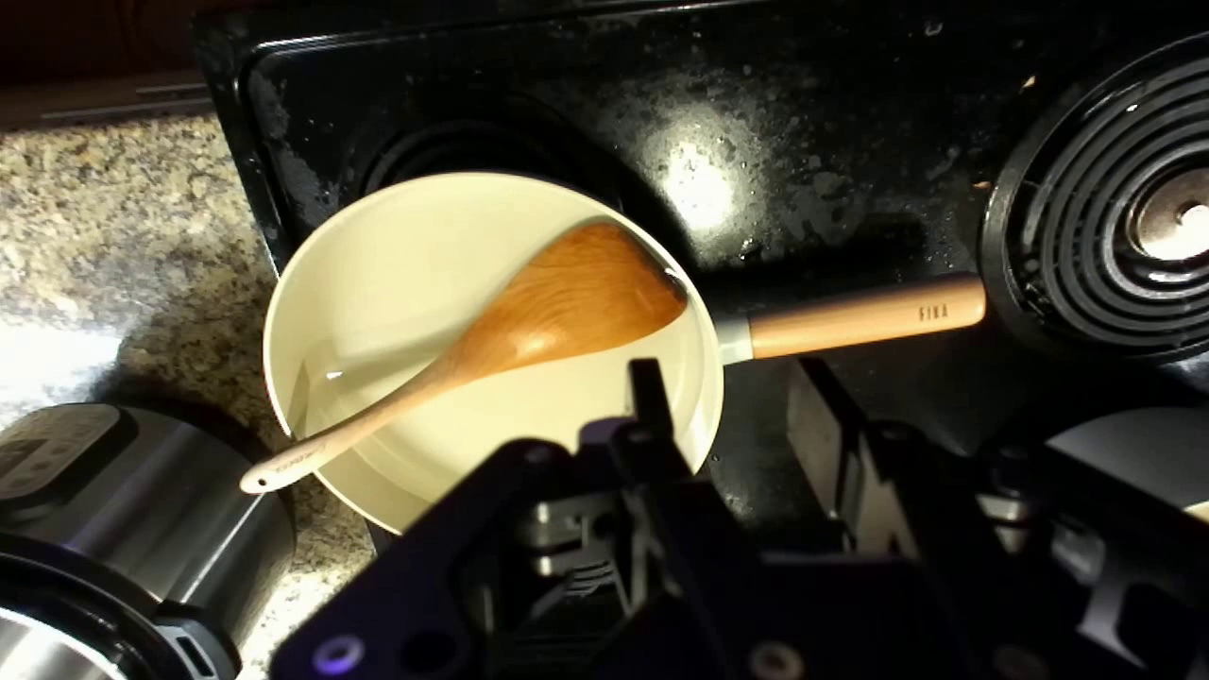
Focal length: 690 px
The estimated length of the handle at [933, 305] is 0.14 m.
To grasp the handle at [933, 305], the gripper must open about 0.03 m.
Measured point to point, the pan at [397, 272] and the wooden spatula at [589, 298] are 0.13 m apart.
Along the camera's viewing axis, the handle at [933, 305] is 0.41 m out.
